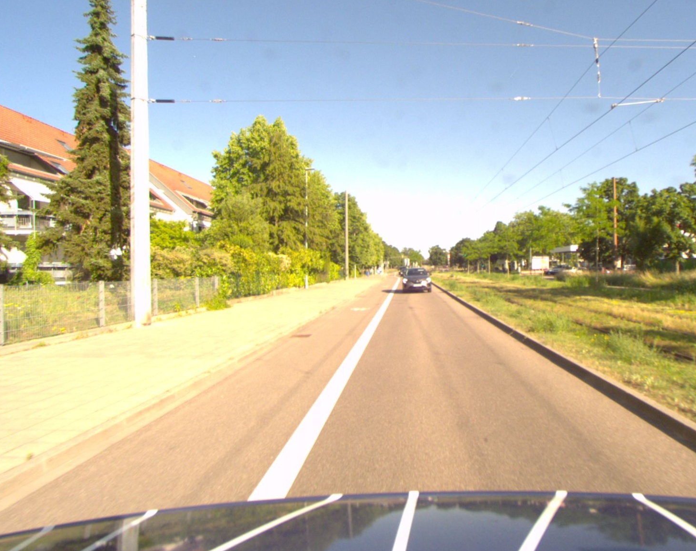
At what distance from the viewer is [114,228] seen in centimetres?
1714

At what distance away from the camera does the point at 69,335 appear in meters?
11.0

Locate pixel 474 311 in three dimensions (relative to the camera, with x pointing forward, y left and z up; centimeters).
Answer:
(1514, -461, -129)

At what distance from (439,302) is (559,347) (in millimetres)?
12503

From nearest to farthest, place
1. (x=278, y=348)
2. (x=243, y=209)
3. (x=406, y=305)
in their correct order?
(x=278, y=348)
(x=406, y=305)
(x=243, y=209)

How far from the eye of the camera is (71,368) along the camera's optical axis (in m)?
8.01

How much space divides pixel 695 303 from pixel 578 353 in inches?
396

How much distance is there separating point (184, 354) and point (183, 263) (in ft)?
33.7

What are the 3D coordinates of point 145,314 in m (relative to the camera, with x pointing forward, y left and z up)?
(12.33, 5.10, -1.00)

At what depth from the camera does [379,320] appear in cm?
1442

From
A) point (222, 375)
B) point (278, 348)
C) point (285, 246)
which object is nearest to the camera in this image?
point (222, 375)

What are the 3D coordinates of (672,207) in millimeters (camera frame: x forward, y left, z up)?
(36217, -30169, 6279)

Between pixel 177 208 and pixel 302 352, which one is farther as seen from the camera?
pixel 177 208

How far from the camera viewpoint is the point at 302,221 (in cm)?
3139

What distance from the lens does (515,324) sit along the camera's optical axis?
36.0 feet

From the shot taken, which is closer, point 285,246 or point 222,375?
point 222,375

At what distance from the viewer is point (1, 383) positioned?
7265 millimetres

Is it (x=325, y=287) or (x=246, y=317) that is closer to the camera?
(x=246, y=317)

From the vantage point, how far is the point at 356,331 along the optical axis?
12.2 meters

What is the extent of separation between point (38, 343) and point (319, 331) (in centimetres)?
606

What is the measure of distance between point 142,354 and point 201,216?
37.3 m

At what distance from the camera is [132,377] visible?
7.36 metres

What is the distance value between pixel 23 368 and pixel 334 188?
41.7 metres
